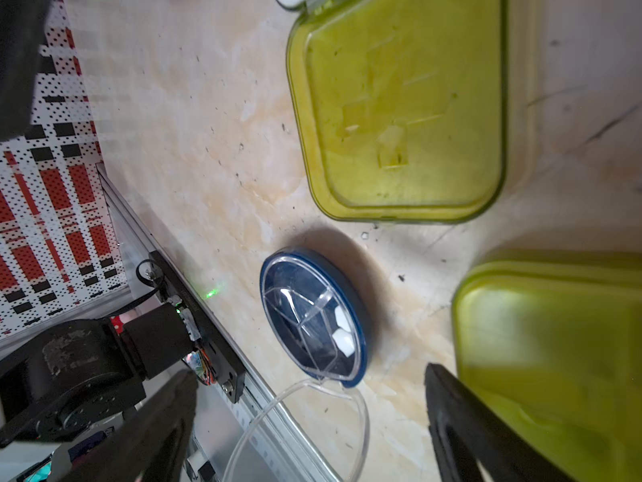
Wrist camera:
Prompt: Who's farther from the camera here, pixel column 496, row 450 or the round navy pillbox near column 313, row 317? Answer in a sentence.
Response: Of pixel column 496, row 450 and the round navy pillbox near column 313, row 317, the more distant from the viewpoint is the round navy pillbox near column 313, row 317.

Prompt: If I drew a straight line from pixel column 238, row 389 to the round navy pillbox near column 313, row 317, how long would it be, in centimeters? Answer in a sentence.
Response: A straight line from pixel column 238, row 389 to the round navy pillbox near column 313, row 317 would be 19.5 cm long.

Prompt: i need the depth for pixel column 471, row 136
Give it in centimeters. Answer in a sentence.
Response: Pixel column 471, row 136 sits 8.0 cm from the camera.

Prompt: Distance from pixel column 195, row 80 to pixel column 427, row 319, in centimeters? Answer in a sentence.
Response: The actual distance between pixel column 427, row 319 and pixel column 195, row 80 is close to 18.4 cm.

Prompt: Would you say pixel column 195, row 80 or pixel column 427, row 319 is farther from the camera? Answer in a sentence.
Response: Of the two, pixel column 195, row 80 and pixel column 427, row 319, the farther is pixel column 195, row 80.

Prompt: Give me the direct distance from pixel column 496, row 450 to pixel column 572, row 50. Give it in centimeters. Answer in a sentence.
Response: The actual distance between pixel column 496, row 450 and pixel column 572, row 50 is close to 8.9 cm.

Prompt: Which one is less deep in the scene, pixel column 241, row 132 or pixel column 572, row 50? Answer in a sentence.
Response: Pixel column 241, row 132 and pixel column 572, row 50 differ in depth, and the closer of them is pixel column 572, row 50.

Prompt: Depth reading at pixel column 238, row 389, in centimeters? Answer in a sentence.
Response: The distance from the camera to pixel column 238, row 389 is 27.8 cm.

